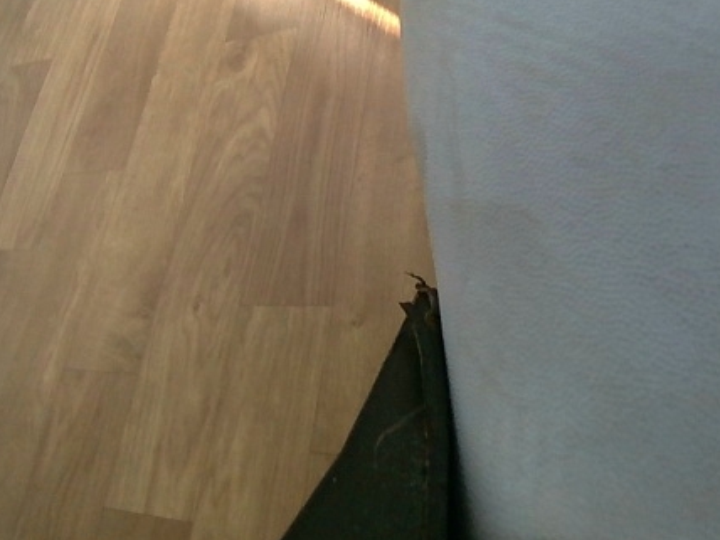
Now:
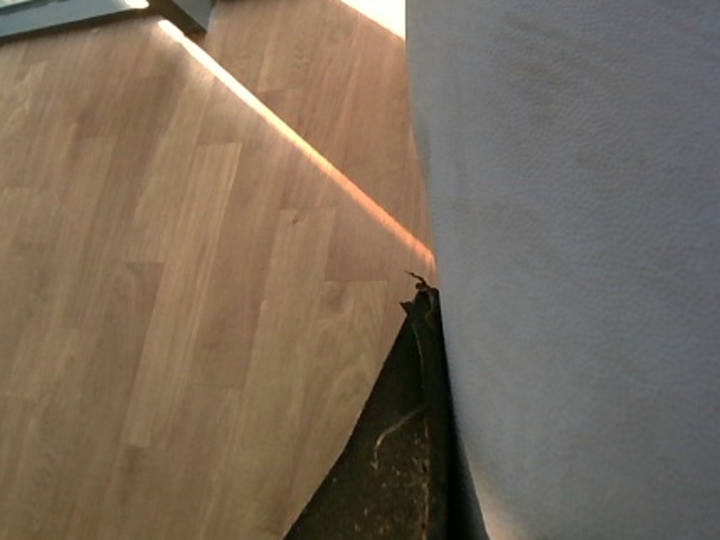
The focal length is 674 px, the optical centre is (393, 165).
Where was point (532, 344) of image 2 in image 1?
moved
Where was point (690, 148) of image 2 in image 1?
moved
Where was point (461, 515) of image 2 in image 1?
on the gripper
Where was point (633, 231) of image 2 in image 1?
moved
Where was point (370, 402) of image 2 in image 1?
on the gripper
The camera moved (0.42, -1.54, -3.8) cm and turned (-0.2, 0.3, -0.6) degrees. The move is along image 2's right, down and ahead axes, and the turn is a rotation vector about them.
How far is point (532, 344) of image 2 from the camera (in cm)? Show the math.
Same point in image 1: it moved, so can't triangulate
Depth by eye: about 6.9 cm
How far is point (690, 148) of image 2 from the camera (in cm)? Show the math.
Same point in image 1: it moved, so can't triangulate
Depth by eye: about 6.7 cm
